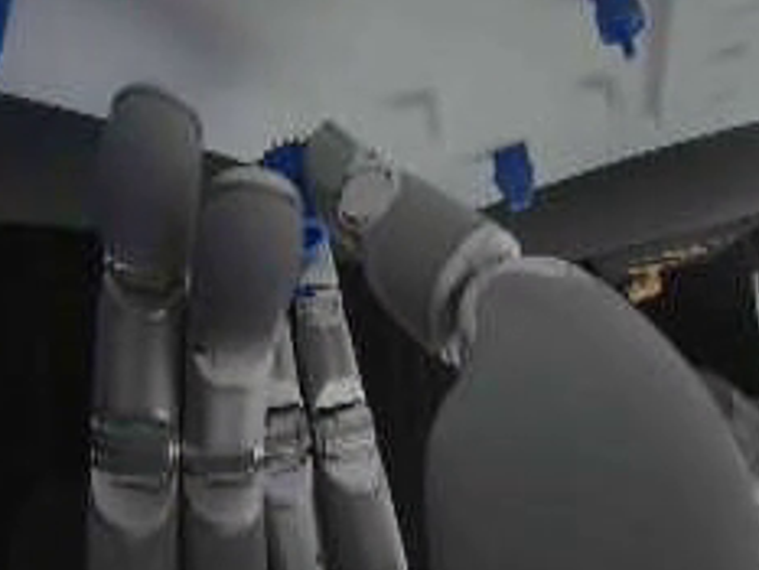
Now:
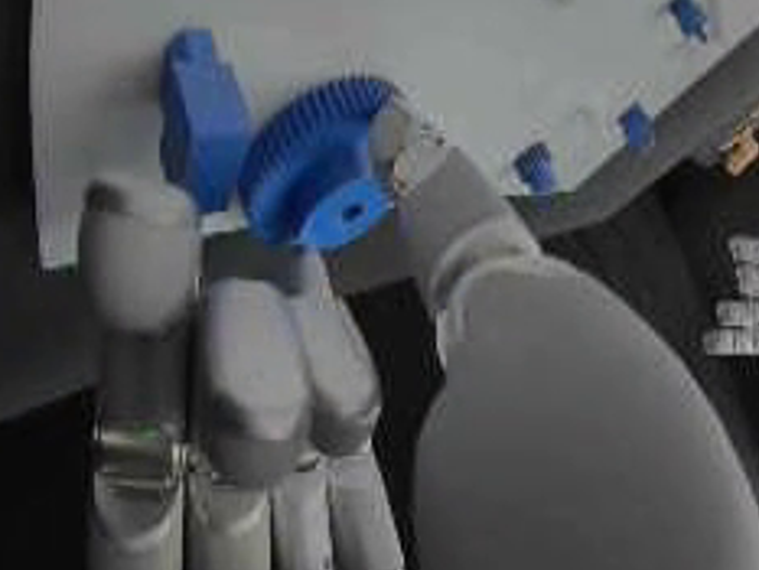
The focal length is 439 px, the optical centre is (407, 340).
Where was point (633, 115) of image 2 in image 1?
[514, 158]
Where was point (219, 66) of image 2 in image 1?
moved
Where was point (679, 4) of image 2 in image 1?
out of view
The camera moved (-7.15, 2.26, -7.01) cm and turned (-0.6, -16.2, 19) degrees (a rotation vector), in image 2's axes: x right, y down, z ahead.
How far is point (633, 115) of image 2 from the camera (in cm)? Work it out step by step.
In image 1: (514, 158)
Lens distortion: too large to triangulate
Depth by eye ≈ 25.3 cm
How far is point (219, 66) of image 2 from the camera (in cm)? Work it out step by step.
In image 1: it moved, so can't triangulate
Depth by eye ≈ 7.4 cm
